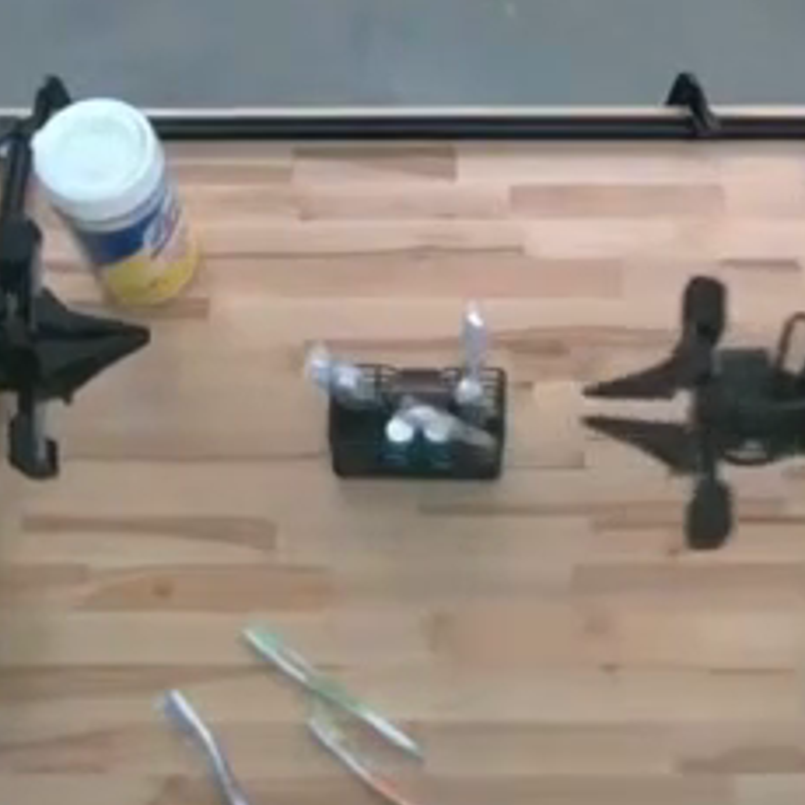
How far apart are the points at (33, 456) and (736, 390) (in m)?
0.468
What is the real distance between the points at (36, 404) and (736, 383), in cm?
48.2
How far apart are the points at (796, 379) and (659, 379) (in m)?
0.094
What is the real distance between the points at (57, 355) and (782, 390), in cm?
50.5
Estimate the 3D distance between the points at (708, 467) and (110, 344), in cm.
43.1
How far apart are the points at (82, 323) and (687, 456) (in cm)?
43.9
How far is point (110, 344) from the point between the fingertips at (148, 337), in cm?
2.9
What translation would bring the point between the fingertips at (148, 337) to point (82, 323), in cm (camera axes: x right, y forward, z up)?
-4.5, -1.3, 1.1
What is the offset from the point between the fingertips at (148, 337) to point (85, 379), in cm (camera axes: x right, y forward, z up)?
-4.7, 0.2, -3.1
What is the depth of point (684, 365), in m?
0.789
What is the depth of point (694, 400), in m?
0.797
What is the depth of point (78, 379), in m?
0.818
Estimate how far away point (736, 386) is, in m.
0.722
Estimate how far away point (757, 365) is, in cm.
72.1
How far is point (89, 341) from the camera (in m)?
0.823
